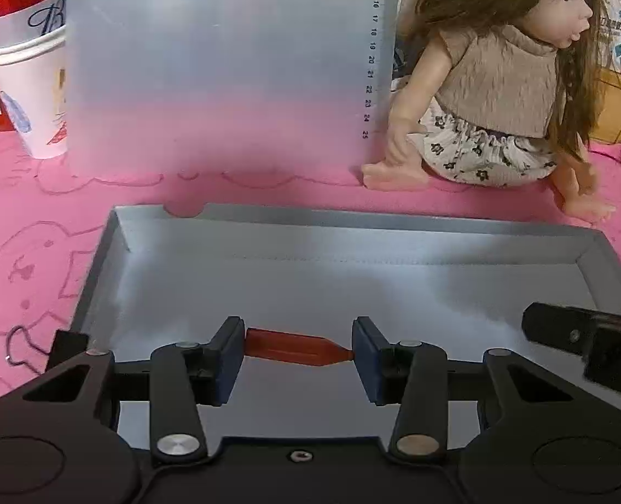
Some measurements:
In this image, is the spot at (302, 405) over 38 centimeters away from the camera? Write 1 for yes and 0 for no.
0
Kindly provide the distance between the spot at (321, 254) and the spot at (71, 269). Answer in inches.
Roughly 5.5 inches in a straight line.
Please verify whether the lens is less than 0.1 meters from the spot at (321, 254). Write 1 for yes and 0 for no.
0
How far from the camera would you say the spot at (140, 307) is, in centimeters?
Maybe 18.8 centimeters.
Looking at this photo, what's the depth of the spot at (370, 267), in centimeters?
Around 22.1 centimeters.
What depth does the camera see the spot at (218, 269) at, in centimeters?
20.8 centimeters from the camera.
